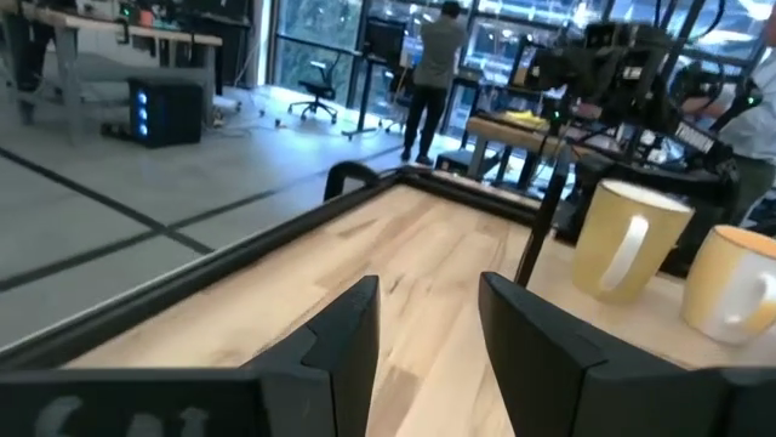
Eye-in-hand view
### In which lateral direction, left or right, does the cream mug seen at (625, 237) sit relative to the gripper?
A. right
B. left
A

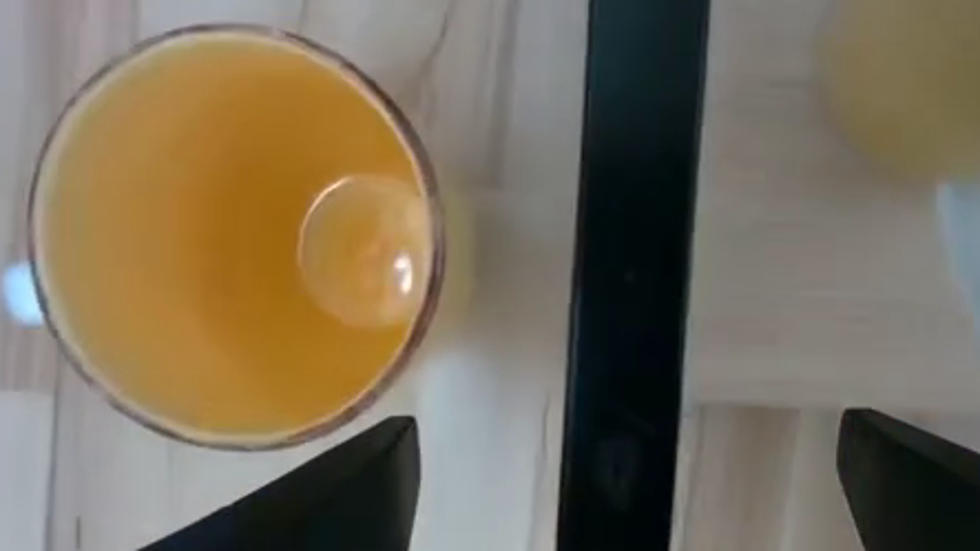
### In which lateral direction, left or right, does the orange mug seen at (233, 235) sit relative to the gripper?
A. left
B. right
A

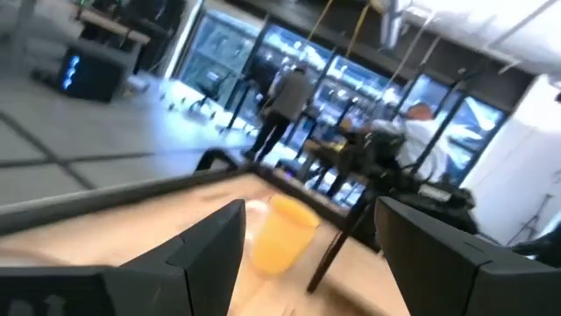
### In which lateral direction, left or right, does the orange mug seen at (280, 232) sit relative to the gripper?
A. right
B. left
B

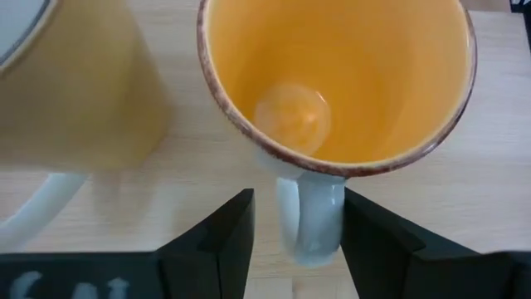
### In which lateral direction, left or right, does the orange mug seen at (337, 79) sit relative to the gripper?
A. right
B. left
A

